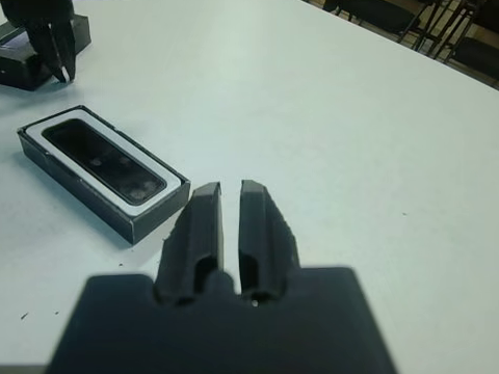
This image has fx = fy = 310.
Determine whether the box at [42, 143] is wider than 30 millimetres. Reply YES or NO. YES
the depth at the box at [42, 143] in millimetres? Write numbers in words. one hundred ninety-two millimetres
